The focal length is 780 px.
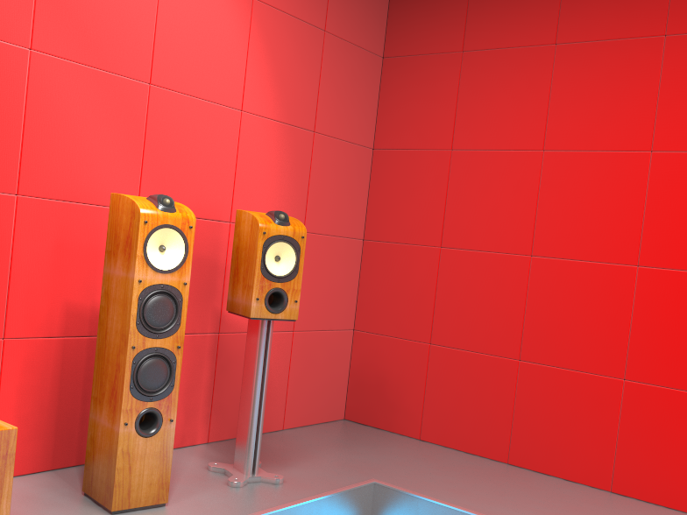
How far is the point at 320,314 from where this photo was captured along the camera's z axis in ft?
13.3

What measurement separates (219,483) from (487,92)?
7.37 ft

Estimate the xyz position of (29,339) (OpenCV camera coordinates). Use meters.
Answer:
(-1.12, 0.29, 2.79)

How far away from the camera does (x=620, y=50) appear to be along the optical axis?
3457 mm

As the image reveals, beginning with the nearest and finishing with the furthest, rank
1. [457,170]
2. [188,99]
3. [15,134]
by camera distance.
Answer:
[15,134]
[188,99]
[457,170]

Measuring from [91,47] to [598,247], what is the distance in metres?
2.26

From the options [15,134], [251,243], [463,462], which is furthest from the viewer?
[463,462]

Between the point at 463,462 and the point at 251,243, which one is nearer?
the point at 251,243

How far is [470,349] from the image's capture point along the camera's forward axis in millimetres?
3828

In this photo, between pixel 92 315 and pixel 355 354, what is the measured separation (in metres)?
1.67

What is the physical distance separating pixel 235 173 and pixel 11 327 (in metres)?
1.19

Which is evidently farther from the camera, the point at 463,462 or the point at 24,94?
the point at 463,462

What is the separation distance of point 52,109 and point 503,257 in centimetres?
211

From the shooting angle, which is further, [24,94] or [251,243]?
[251,243]

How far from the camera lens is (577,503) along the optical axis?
10.3 feet

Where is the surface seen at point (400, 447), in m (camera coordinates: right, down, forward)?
(0.28, 0.93, 3.79)

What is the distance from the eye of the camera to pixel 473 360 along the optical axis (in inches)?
150

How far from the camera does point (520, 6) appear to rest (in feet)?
12.4

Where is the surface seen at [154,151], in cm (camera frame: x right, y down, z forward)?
(-75, -42, 314)

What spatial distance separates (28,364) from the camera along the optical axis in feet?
9.16

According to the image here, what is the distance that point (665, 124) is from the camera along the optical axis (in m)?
3.32

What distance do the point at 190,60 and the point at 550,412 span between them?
2224 mm

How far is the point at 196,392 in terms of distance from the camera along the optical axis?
3.42 m
